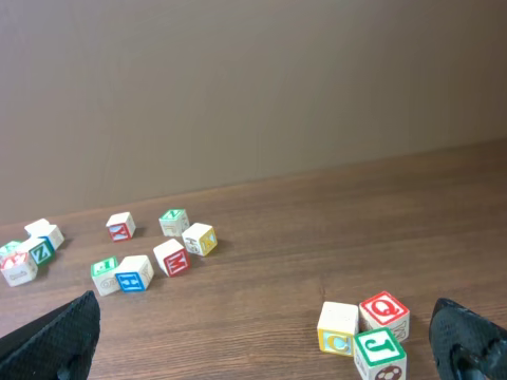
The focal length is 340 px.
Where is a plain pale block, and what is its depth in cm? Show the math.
Pixel: (337, 323)
Edge pixels: (333, 352), (341, 303)
Size in the image = sqrt((341 - 333)^2 + (352 - 303)^2) = 50 px
Real size ≈ 4.0 cm
Depth = focal length * real size / size in the image = 340 * 4.0 / 50 = 27.2 cm
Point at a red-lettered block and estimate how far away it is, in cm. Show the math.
Pixel: (385, 312)
Edge pixels: (359, 305), (408, 321)
Size in the image = sqrt((408 - 359)^2 + (321 - 305)^2) = 52 px
Real size ≈ 4.0 cm
Depth = focal length * real size / size in the image = 340 * 4.0 / 52 = 26.2 cm
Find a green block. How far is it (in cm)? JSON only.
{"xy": [105, 265], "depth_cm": 41.1}
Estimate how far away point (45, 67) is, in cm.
53.9
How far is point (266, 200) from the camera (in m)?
0.56
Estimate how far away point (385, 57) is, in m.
0.56
